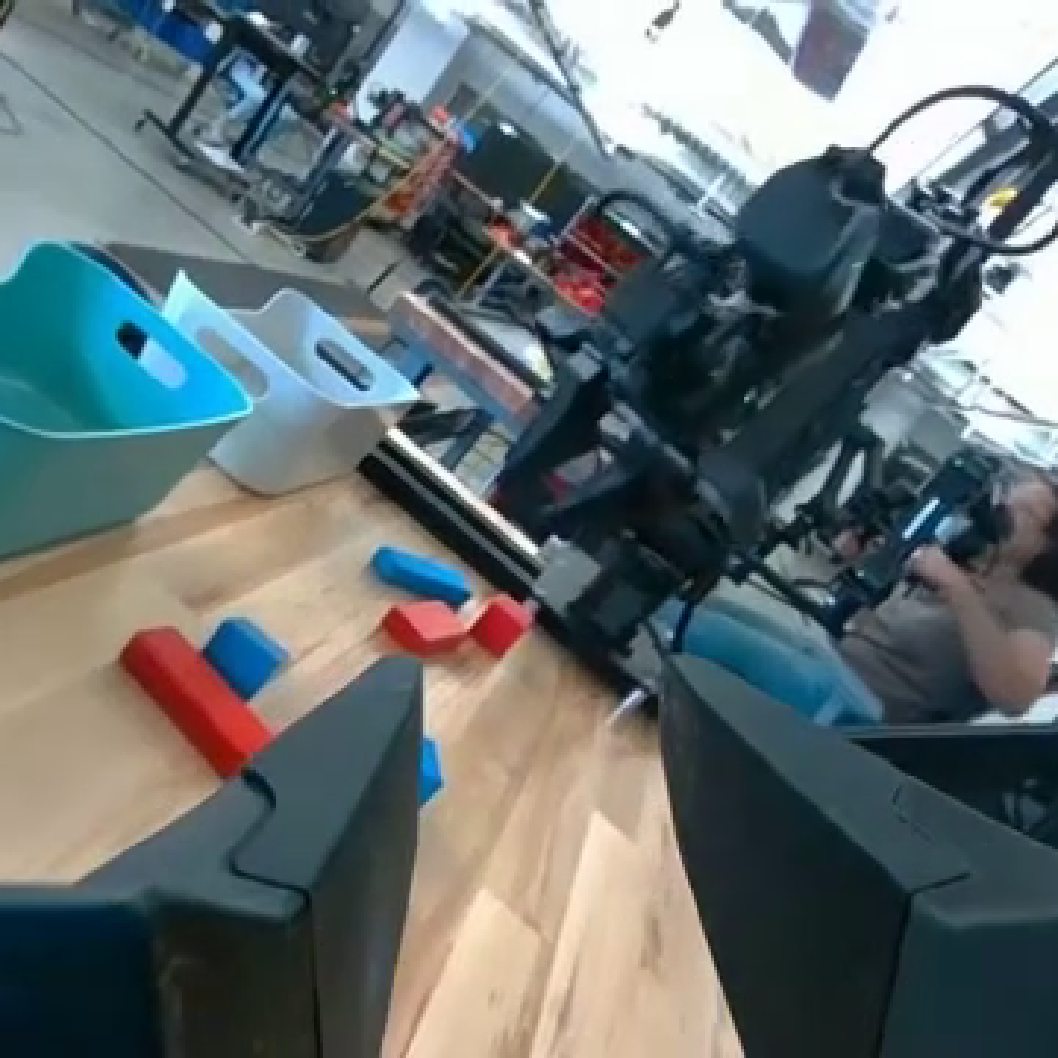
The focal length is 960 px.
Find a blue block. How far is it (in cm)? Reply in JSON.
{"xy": [245, 656], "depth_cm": 41.1}
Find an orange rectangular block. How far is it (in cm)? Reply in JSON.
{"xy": [160, 659], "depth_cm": 37.8}
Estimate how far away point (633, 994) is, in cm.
42.6
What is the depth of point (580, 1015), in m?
0.391
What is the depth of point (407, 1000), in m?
0.335
